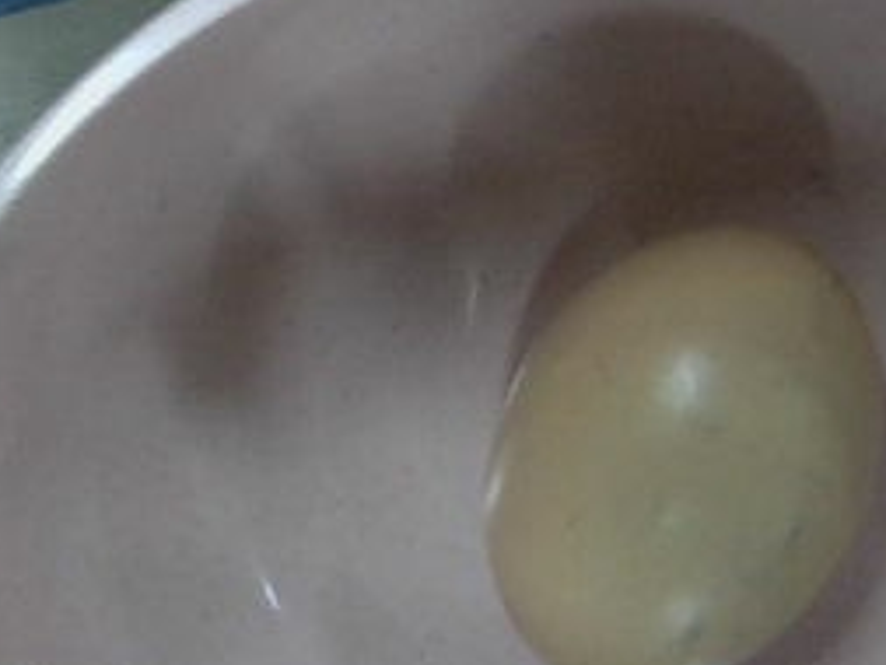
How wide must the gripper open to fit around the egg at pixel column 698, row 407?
Just about 5.5 centimeters.
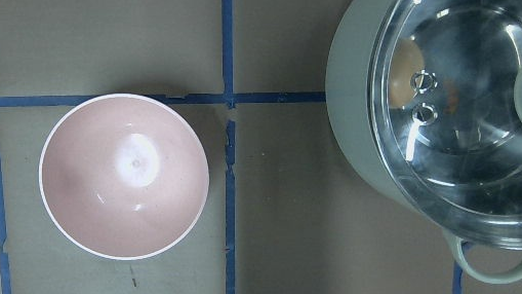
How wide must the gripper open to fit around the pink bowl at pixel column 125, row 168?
Just about 14.8 centimeters.
